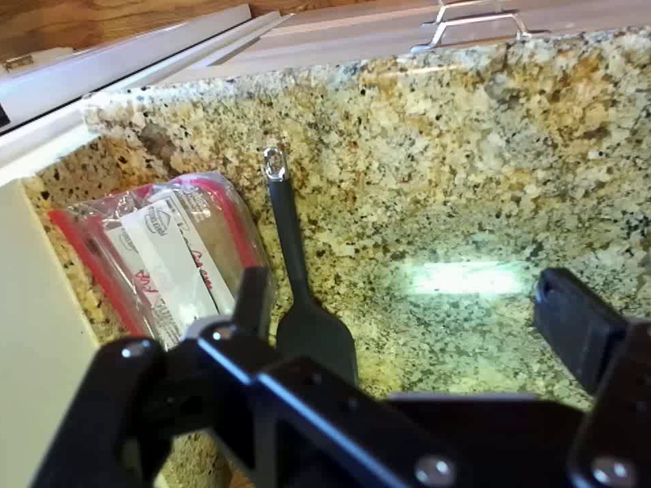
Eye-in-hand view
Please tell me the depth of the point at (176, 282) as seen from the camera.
about 46.8 cm
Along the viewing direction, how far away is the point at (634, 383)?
about 9.3 cm
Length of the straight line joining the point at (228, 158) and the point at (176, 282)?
about 12.9 cm
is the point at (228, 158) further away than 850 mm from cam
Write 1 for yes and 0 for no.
0
